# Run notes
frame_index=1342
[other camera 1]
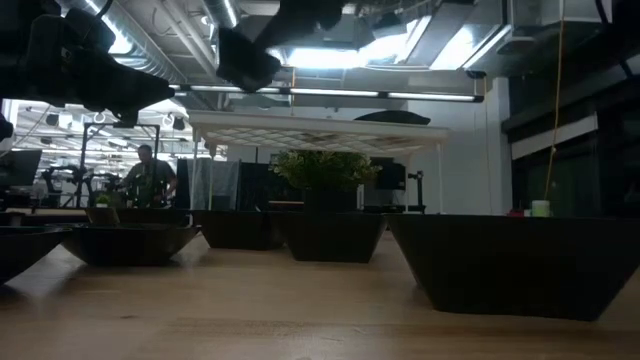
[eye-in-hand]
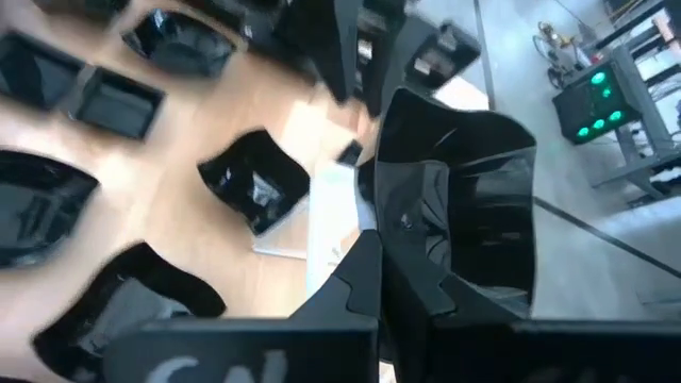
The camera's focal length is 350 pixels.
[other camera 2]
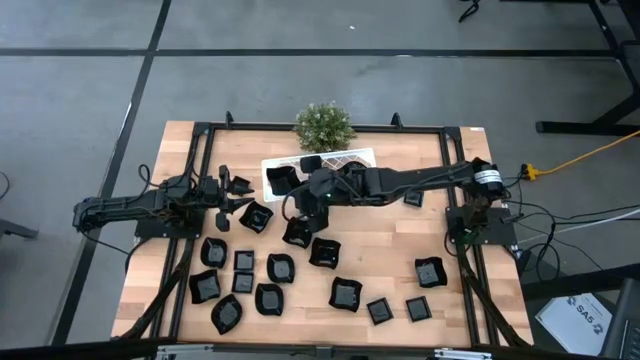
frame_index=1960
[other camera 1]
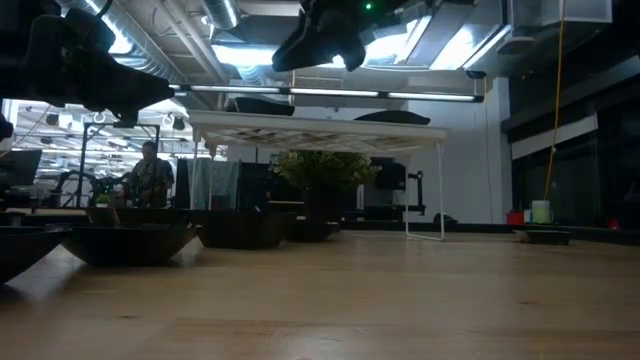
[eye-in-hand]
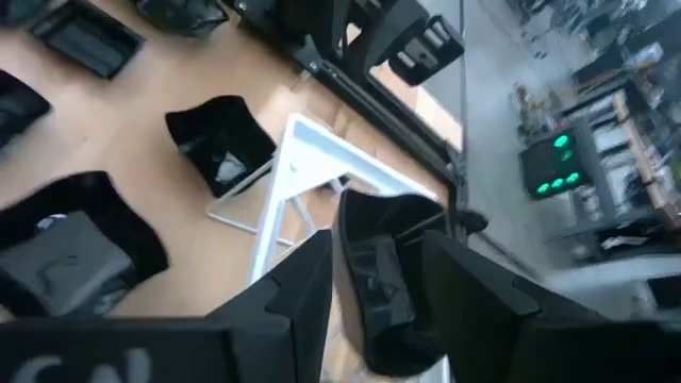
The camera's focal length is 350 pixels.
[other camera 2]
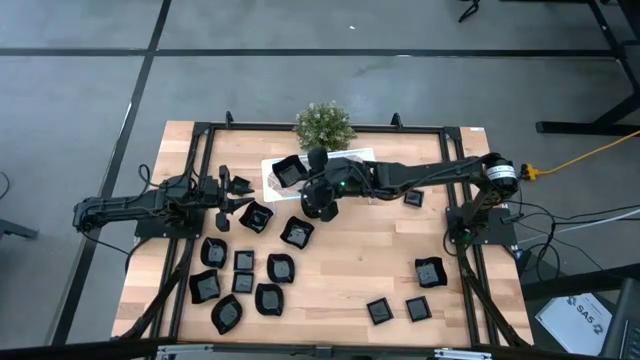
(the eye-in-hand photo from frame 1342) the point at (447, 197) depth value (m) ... 0.157
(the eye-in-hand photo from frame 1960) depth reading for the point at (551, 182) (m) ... 3.087
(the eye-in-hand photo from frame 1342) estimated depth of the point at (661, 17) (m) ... 2.921
